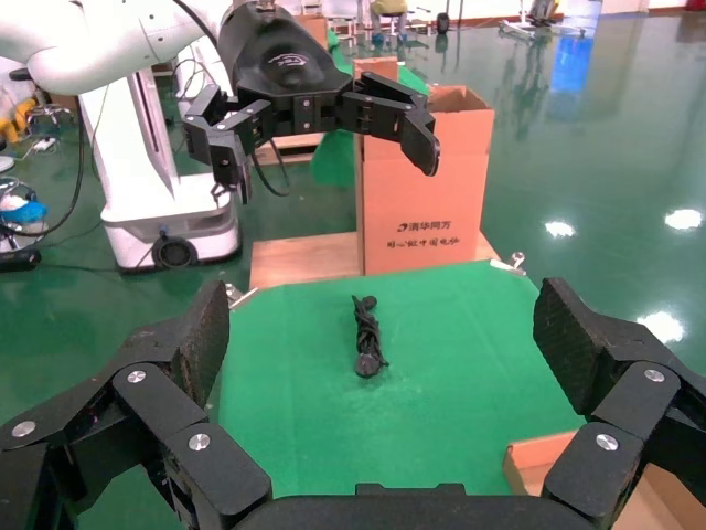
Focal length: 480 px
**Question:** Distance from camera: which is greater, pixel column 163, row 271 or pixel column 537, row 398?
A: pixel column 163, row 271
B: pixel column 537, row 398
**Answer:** A

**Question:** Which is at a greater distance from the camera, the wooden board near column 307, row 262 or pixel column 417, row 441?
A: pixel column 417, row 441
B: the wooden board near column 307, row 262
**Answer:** B

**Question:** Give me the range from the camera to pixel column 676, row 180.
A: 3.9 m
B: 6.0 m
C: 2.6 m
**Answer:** C

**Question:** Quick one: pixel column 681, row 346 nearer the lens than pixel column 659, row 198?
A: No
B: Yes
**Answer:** B

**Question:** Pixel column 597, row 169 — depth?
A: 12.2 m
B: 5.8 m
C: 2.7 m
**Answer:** C

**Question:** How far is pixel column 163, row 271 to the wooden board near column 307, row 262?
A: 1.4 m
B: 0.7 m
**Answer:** B

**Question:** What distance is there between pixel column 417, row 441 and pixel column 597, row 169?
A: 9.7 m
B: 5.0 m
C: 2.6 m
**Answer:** C

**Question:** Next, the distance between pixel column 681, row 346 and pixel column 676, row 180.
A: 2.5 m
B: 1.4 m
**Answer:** B

